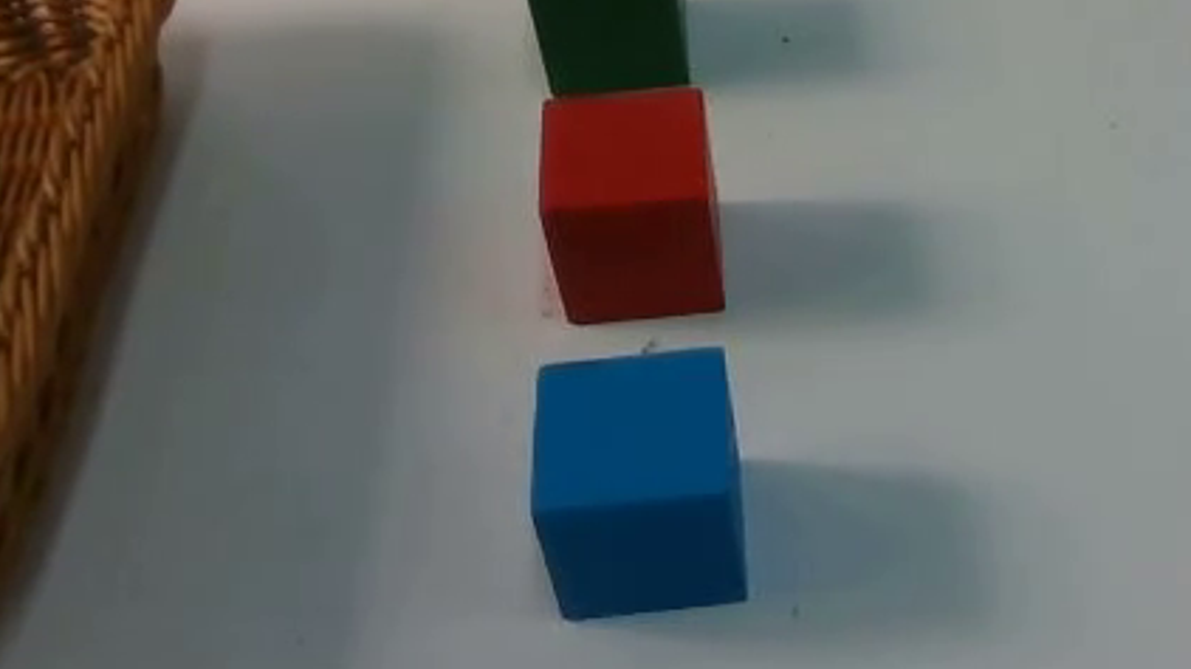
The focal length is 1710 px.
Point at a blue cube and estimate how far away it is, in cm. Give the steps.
Pixel: (639, 484)
Edges: (622, 356), (648, 612)
Apparent span = sqrt((648 - 622)^2 + (612 - 356)^2) = 257 px
Physical span: about 6.7 cm
Distance from the camera = focal length * physical span / apparent span = 1710 * 6.7 / 257 = 44.6 cm
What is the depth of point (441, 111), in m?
0.57
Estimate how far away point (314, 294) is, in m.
0.53
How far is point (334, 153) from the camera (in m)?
0.56
